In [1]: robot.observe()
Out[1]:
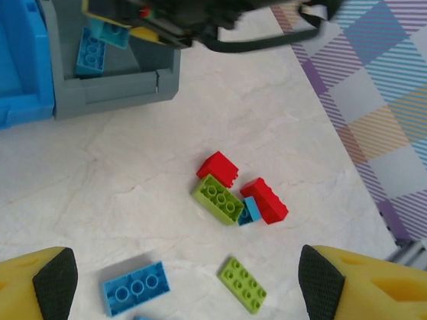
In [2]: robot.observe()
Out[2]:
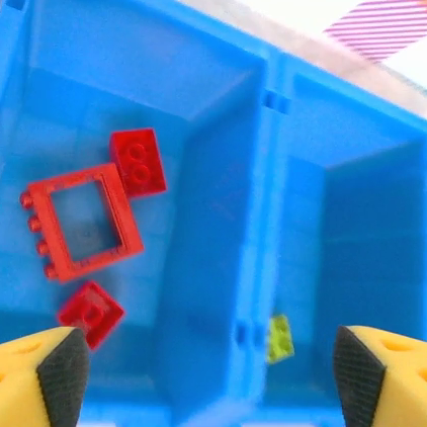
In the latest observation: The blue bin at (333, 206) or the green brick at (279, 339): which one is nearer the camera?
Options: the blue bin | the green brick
the green brick
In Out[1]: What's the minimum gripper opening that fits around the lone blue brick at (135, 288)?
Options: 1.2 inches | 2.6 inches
1.2 inches
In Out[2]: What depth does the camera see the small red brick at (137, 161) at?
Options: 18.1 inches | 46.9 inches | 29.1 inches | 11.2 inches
11.2 inches
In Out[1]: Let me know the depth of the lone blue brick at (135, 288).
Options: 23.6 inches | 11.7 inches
11.7 inches
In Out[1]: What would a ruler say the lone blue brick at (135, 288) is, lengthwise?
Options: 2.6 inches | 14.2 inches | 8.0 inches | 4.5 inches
2.6 inches
